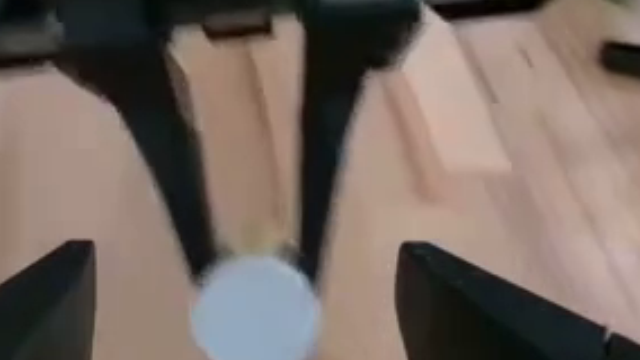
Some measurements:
[INFO] the surface at x=456, y=73 vs the surface at x=16, y=109 closest: the surface at x=16, y=109
[INFO] distant one of the surface at x=602, y=255, the surface at x=181, y=322: the surface at x=602, y=255
[INFO] distance from camera to the surface at x=625, y=302: 38 centimeters
[INFO] the surface at x=271, y=59 z-depth: 42 centimeters
[INFO] distance camera to the surface at x=508, y=307: 9 centimeters
